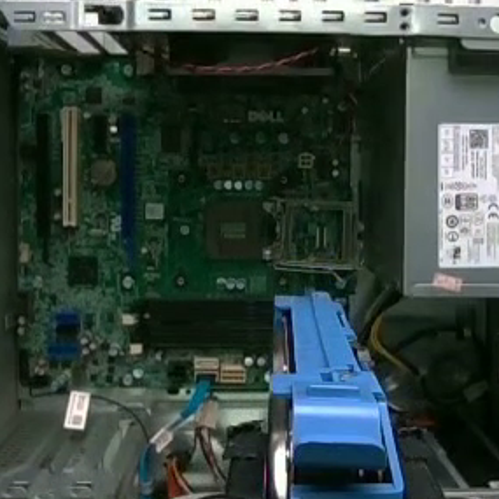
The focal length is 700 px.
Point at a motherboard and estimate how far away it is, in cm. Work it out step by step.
Pixel: (186, 196)
Opposite edges: (20, 224), (356, 224)
Size in the image = 356 - 20 = 336 px
Actual size ≈ 24.6 cm
Depth = focal length · actual size / size in the image = 700 · 24.6 / 336 = 51.2 cm
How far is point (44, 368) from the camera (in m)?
0.507
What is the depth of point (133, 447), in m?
0.456
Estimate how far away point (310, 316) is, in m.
0.235
